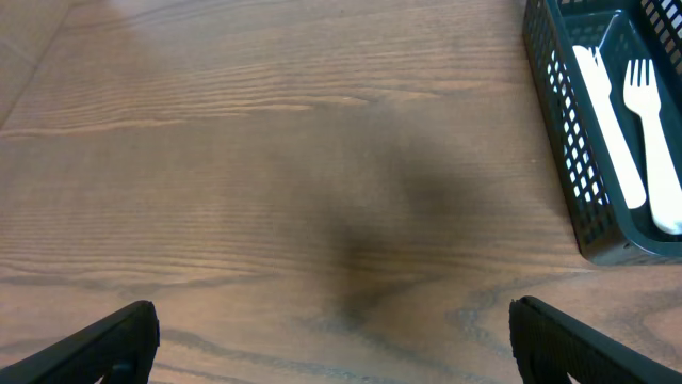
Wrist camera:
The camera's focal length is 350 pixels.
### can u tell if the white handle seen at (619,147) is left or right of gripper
right

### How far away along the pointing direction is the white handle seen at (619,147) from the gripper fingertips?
202 mm

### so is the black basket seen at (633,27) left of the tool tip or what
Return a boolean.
false

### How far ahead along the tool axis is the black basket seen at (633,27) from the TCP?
305 mm

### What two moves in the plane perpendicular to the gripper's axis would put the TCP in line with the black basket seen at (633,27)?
285 mm right and 70 mm up

